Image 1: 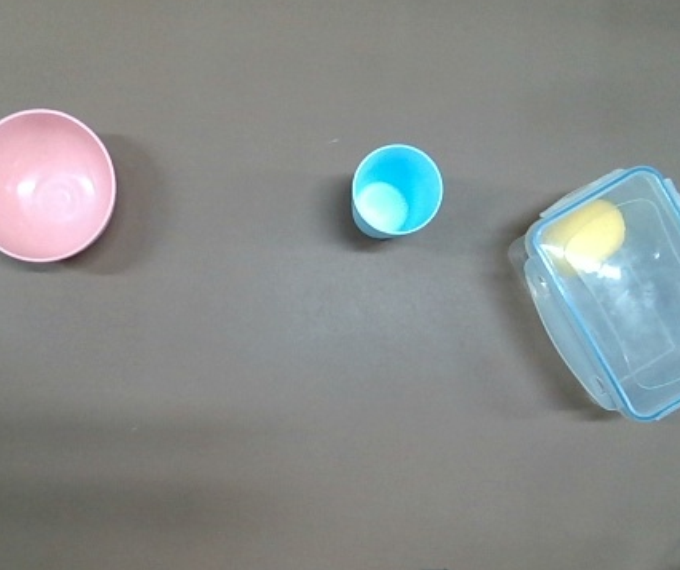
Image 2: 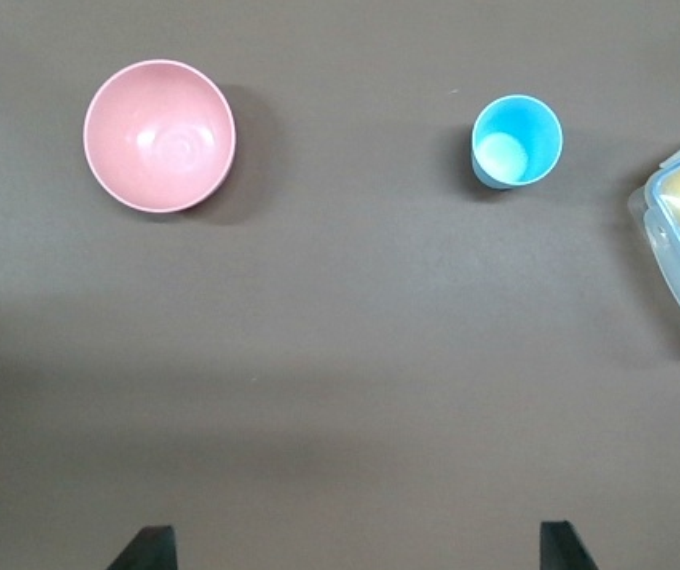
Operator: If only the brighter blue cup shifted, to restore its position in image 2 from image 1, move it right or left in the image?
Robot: right
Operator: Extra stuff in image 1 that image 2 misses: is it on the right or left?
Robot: right
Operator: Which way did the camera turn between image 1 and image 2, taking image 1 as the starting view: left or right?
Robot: left
